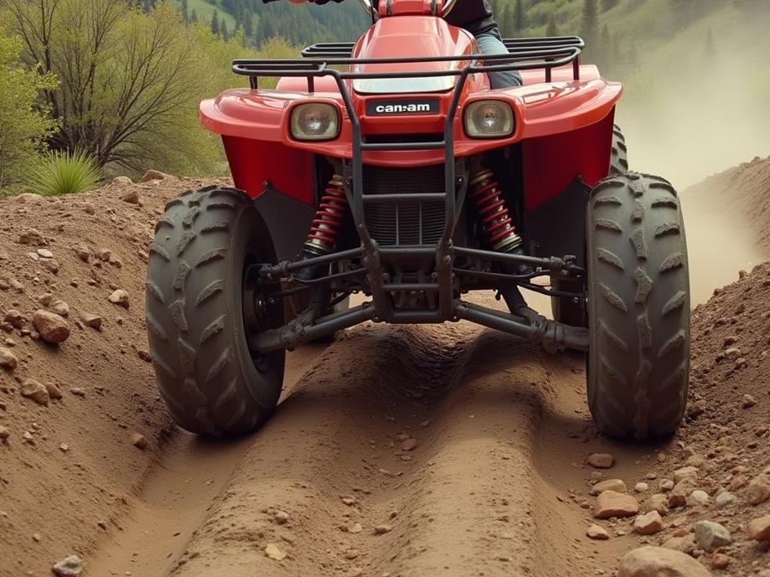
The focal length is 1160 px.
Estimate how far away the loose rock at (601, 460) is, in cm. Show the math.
Edges: (587, 461), (614, 461)
Real span ≈ 11.9 cm
Span in pixels = 614 - 587 = 27 px
Distance from the camera = focal length × real span / span in pixels = 1160 × 11.9 / 27 = 511.3 cm
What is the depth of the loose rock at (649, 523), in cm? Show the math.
Edges: (632, 524), (663, 524)
Real span ≈ 11.3 cm
Span in pixels = 663 - 632 = 31 px
Distance from the camera = focal length × real span / span in pixels = 1160 × 11.3 / 31 = 422.8 cm
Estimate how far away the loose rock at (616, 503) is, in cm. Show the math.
Edges: (593, 506), (638, 505)
Real span ≈ 17.5 cm
Span in pixels = √((638 - 593)² + (506 - 505)²) = 45 px
Distance from the camera = focal length × real span / span in pixels = 1160 × 17.5 / 45 = 451.1 cm
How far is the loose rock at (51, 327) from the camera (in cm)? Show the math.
Edges: (33, 327), (69, 327)
Real span ≈ 18.5 cm
Span in pixels = 69 - 33 = 36 px
Distance from the camera = focal length × real span / span in pixels = 1160 × 18.5 / 36 = 596.1 cm
